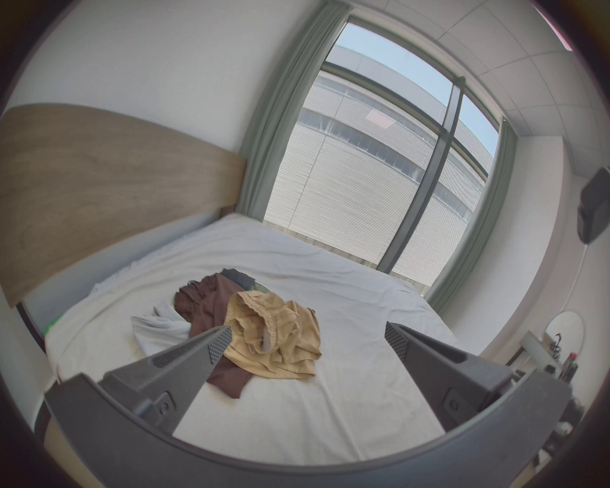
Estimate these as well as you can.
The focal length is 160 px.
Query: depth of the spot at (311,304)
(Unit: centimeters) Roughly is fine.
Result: 70 cm
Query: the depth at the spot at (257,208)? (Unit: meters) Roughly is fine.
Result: 1.39 m
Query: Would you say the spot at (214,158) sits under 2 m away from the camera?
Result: Yes
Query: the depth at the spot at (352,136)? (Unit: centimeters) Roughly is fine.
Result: 132 cm
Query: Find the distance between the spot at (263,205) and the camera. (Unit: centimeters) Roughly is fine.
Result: 140 cm
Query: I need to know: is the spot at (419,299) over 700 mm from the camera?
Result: Yes
